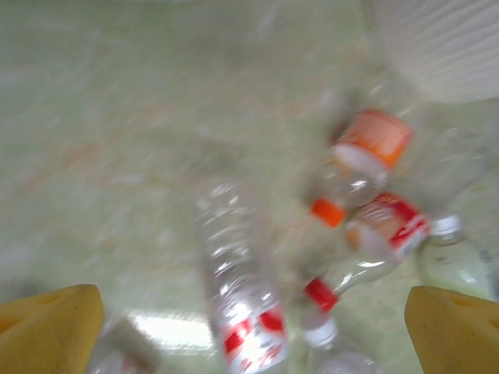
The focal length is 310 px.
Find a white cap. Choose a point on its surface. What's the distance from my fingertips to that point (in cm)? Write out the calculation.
Where the fingertips would meet: at (253, 282), depth ≈ 9.5 cm
White cap: at (320, 326), depth ≈ 27.8 cm
Ahead = object depth - fingertip depth = 27.8 - 9.5 = 18.3 cm
Right of the fingertips ≈ 6.3 cm
Down from the fingertips ≈ 9.8 cm
Distance = sqrt(ahead^2 + right^2 + down^2) = sqrt(18.3^2 + 6.3^2 + 9.8^2) = 21.7 cm
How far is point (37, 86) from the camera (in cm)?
25.3
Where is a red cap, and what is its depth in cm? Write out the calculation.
Pixel: (317, 290)
Edge pixels: (314, 302), (328, 287)
Size in pixels = sqrt((328 - 314)^2 + (302 - 287)^2) = 21 px
True size ≈ 1.9 cm
Depth = focal length * true size / size in pixels = 310 * 1.9 / 21 = 28.0 cm
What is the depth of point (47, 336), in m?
0.071
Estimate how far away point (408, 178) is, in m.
0.355
